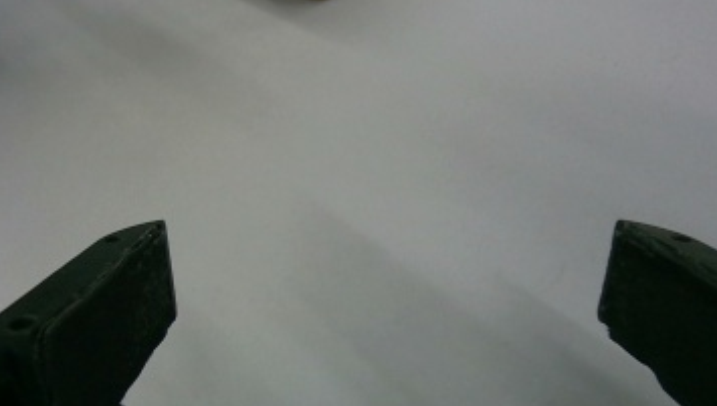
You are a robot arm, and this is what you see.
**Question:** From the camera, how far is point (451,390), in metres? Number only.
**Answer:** 0.117

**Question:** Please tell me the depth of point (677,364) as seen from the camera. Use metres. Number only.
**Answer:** 0.074

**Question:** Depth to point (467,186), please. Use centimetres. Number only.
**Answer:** 14.8

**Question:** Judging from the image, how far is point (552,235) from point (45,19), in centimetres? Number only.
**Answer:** 30.4

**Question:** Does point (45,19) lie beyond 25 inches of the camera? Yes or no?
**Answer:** no

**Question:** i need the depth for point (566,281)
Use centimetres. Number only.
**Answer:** 12.7

